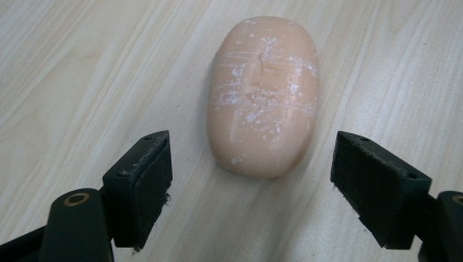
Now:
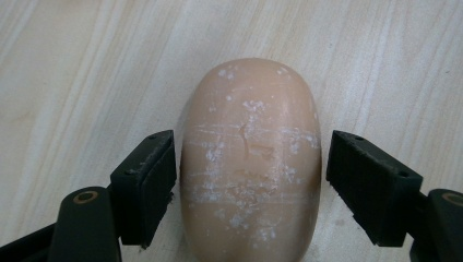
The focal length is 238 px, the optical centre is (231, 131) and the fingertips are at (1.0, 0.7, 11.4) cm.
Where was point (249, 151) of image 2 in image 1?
[264, 70]
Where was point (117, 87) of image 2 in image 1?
[164, 39]
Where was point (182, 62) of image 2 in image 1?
[216, 25]
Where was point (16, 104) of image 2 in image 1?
[87, 46]
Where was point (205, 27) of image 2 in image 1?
[235, 2]
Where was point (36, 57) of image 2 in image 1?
[107, 15]
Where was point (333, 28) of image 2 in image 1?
[334, 8]
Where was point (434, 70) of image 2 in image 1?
[413, 43]
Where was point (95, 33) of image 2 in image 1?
[152, 1]
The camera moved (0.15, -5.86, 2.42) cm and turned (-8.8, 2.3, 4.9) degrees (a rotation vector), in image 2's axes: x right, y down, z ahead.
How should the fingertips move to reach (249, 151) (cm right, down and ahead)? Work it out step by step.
Same point in image 1: (264, 70)
Lens distortion: small
With the camera's turn undone = (264, 70) rotated by (8.8, -2.3, -4.9) degrees = (249, 27)
Shift in y = 27 - 151 = -124 px
Pixels from centre = 27 - 131 = -104 px
Depth = (focal length × move down - pixels from centre × move ahead) / shift = (238 × (-5.86) - (-104) × 2.42) / (-124) = (-1394.68 - (-251.68)) / (-124) = -1143 / (-124) = 9.2 cm
Right of the camera = (x - centre x) × depth / focal length = (249 - 231) × 9.2 / 238 = 0.7 cm
Down from the camera = (y - centre y) × depth / focal length = (151 - 131) × 9.2 / 238 = 0.8 cm
Offset = (right, down, depth) - fingertips = (0.7, 0.8, 9.2) - (1.0, 0.7, 11.4) = (-0.3, 0.1, -2.2) cm
Would closing now pinch that exact spot? yes
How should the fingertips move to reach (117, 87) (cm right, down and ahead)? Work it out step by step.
Same point in image 1: (164, 39)
Lens distortion: small
With the camera's turn undone = (164, 39) rotated by (8.8, -2.3, -4.9) degrees = (138, 0)
Shift in y = 0 - 87 = -87 px
Pixels from centre = 0 - 131 = -131 px
Depth = (focal length × move down - pixels from centre × move ahead) / shift = (238 × (-5.86) - (-131) × 2.42) / (-87) = (-1394.68 - (-317.02)) / (-87) = -1077.66 / (-87) = 12.4 cm
Right of the camera = (x - centre x) × depth / focal length = (117 - 231) × 12.4 / 238 = -5.9 cm
Down from the camera = (y - centre y) × depth / focal length = (87 - 131) × 12.4 / 238 = -2.3 cm
Offset = (right, down, depth) - fingertips = (-5.9, -2.3, 12.4) - (1.0, 0.7, 11.4) = (-6.9, -3.0, 1.0) cm
Would closing now pinch that exact spot? no
